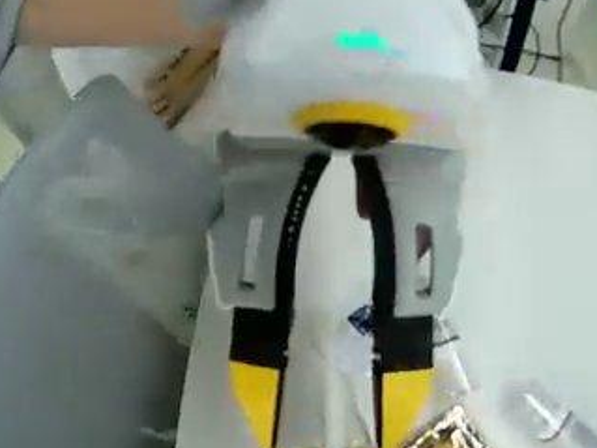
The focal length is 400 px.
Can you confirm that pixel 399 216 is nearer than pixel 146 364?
Yes

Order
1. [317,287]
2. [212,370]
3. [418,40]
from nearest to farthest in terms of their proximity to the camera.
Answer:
[418,40], [212,370], [317,287]

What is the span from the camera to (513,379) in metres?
0.253

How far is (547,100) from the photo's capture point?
42.7 centimetres

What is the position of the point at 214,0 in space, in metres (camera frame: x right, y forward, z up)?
(-0.021, 0.083, 0.054)

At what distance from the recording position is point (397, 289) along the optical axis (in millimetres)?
138

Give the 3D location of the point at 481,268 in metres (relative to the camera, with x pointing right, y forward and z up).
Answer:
(0.157, 0.310, -0.036)

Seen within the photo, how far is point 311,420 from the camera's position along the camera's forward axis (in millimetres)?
260

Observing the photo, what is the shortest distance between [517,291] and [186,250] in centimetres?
29.9

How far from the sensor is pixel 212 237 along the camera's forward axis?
142 millimetres

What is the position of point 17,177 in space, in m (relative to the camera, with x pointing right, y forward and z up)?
(-0.197, 0.224, 0.040)

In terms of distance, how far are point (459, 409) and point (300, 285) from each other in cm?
16.1

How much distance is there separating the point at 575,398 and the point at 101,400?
38.0 cm

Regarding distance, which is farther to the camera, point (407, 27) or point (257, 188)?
point (257, 188)

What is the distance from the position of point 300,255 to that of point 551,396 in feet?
0.795

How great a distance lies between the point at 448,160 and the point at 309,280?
0.212 metres

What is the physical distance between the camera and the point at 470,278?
12.06 inches

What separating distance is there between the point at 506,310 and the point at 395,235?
8.35 inches

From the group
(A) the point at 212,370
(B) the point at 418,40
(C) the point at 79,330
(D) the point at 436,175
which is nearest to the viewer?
(B) the point at 418,40

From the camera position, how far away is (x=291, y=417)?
0.866ft

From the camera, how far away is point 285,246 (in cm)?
14.3

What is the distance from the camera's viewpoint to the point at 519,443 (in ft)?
0.736
